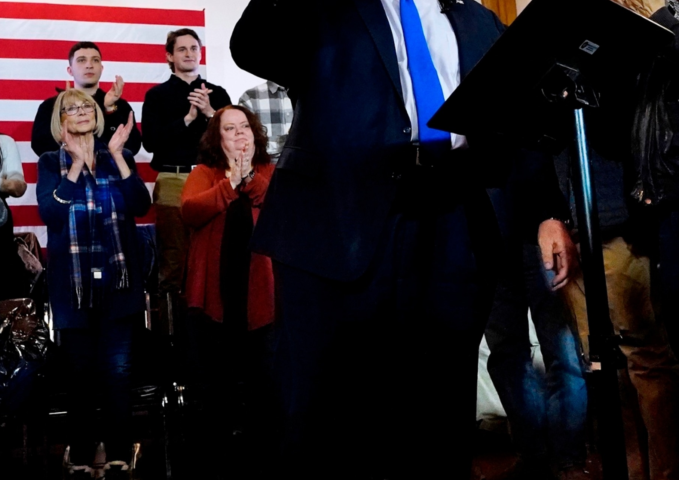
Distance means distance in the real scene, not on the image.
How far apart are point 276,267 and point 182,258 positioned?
252 centimetres

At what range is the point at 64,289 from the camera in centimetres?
314

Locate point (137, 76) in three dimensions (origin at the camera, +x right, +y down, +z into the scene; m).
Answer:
(-1.30, -1.06, 5.50)

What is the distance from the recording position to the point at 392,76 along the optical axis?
5.13ft

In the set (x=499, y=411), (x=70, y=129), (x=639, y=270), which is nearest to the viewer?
(x=639, y=270)

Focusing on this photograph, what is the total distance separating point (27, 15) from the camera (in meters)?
5.38

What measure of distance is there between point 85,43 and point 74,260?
240cm

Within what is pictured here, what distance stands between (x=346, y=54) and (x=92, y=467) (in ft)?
7.22

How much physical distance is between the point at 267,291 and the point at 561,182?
1176mm

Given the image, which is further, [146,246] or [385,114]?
[146,246]

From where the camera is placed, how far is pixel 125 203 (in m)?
3.37

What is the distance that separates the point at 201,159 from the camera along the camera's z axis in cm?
361

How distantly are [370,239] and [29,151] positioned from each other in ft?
14.1

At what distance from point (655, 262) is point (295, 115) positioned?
1.47 m

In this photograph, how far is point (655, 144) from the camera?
2180 mm

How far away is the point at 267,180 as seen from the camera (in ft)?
11.6

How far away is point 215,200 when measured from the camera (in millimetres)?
3407

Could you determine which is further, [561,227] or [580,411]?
[580,411]

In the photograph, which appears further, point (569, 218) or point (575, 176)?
point (569, 218)

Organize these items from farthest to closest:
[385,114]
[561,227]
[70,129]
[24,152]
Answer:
[24,152], [70,129], [561,227], [385,114]

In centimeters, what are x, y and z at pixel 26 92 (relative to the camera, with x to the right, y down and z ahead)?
(-196, -93, 531)

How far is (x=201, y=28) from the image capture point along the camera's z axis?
5.74 metres

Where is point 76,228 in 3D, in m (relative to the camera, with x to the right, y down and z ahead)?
(-0.99, -0.04, 3.22)
